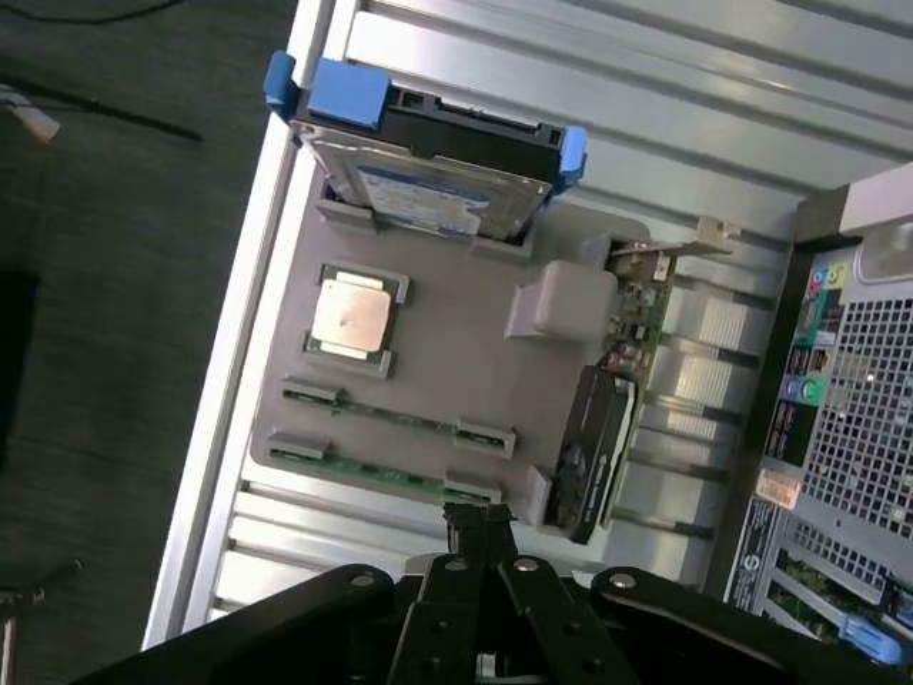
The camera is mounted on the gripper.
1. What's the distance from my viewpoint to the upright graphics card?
It's roughly 0.295 m from the lens.
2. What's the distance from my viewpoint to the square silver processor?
It's roughly 0.341 m from the lens.
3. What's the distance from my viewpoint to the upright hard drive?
It's roughly 0.245 m from the lens.
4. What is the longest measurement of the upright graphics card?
0.089 m.
